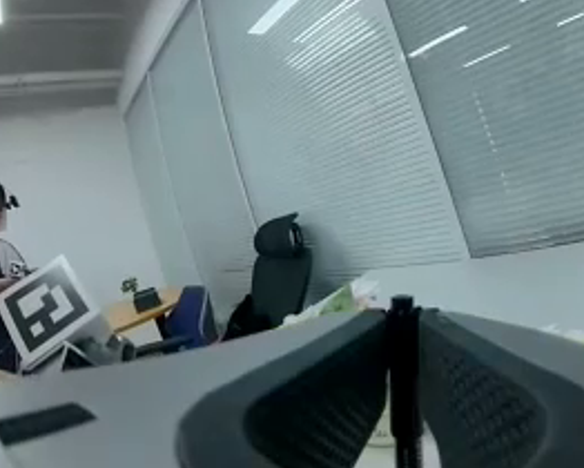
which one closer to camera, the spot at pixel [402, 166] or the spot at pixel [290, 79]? The spot at pixel [402, 166] is closer.
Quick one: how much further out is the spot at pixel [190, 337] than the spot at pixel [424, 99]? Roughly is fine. The spot at pixel [190, 337] is farther by 755 millimetres.
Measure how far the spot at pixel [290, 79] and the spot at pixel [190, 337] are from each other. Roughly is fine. Roughly 1197 millimetres.
